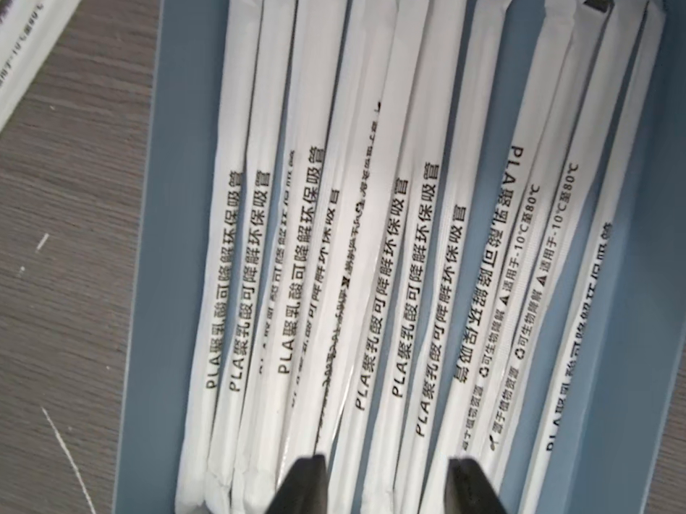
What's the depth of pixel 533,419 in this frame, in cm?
19.9
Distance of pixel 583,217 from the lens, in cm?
17.7
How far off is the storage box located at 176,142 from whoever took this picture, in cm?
18.3
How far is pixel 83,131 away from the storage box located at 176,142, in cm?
7.5
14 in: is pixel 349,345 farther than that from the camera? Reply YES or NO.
NO
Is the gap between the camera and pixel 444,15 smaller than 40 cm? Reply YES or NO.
YES
